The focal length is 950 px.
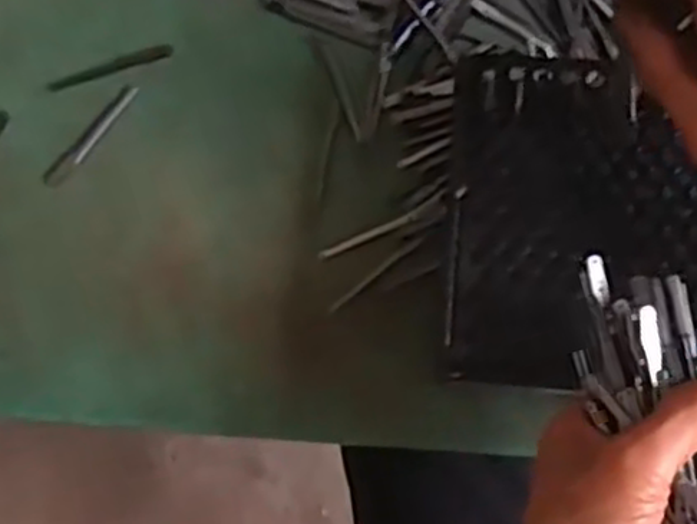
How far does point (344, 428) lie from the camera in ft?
1.48

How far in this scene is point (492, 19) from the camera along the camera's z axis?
51.1cm

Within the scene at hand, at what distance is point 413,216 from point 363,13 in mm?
118

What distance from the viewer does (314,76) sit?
1.670 ft

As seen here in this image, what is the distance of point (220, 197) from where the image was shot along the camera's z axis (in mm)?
493

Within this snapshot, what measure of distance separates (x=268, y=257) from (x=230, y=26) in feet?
0.43

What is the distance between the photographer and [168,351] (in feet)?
1.54

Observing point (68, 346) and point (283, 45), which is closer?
point (68, 346)

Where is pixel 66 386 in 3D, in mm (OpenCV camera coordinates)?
(-134, 60, 461)

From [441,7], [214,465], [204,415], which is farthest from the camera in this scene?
[214,465]

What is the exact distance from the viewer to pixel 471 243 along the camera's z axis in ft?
1.33

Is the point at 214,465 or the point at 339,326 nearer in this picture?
the point at 339,326

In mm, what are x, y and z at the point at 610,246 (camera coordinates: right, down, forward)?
(113, -7, 405)

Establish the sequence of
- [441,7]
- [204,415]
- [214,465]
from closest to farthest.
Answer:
[204,415] → [441,7] → [214,465]

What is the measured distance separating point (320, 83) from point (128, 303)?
15.0 centimetres

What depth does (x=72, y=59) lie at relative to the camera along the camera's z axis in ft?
1.73

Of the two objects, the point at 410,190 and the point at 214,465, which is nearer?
the point at 410,190

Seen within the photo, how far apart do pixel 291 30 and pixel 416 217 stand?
12.4 centimetres

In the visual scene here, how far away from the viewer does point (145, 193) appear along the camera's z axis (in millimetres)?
499

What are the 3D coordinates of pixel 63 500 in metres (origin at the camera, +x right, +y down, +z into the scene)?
(-0.307, 0.259, 1.036)

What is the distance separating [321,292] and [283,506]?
59.6 cm

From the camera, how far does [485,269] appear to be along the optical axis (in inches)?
15.72

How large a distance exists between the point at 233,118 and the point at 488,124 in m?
0.15
